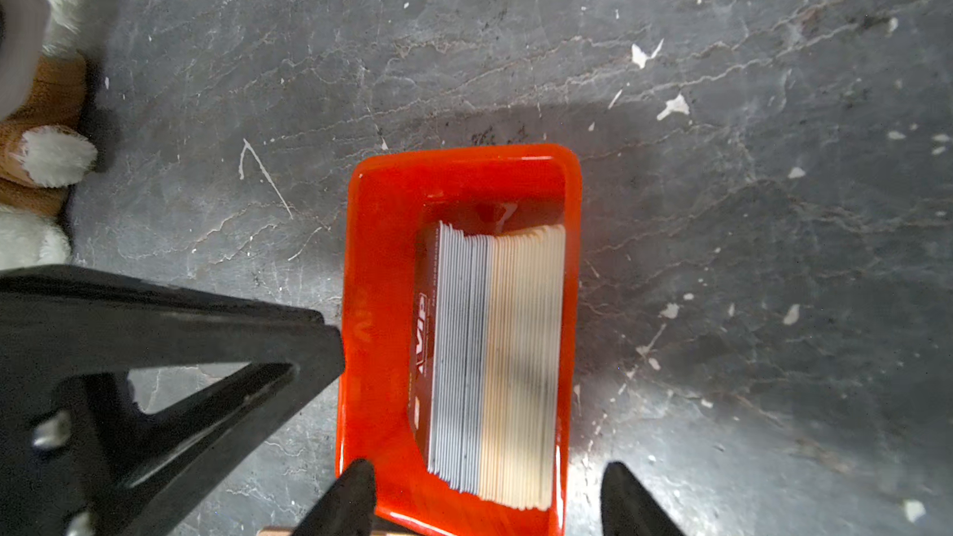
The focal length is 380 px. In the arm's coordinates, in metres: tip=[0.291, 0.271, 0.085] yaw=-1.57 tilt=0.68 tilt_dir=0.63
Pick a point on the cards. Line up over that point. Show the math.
Cards: pixel (498, 356)
Where the gripper would land: (526, 434)
Gap right in the picture ~ -0.010 m
Gap up in the picture ~ 0.023 m
Picture right, in the arm's axes = (cos(yaw), sin(yaw)) = (cos(-1.57), sin(-1.57)) = (0.001, -1.000)
Picture up, in the arm's axes = (-sin(yaw), cos(yaw)) = (1.000, 0.001)
Move = gap right * picture right + gap up * picture up = -0.010 * (0.001, -1.000) + 0.023 * (1.000, 0.001) = (0.023, 0.010) m
New position = tip + move = (0.291, 0.271) + (0.023, 0.010) = (0.314, 0.281) m
Distance to move = sqrt(0.023**2 + 0.010**2) = 0.025 m
Lined up already (within 0.02 m)? 0.025 >= 0.02, so no
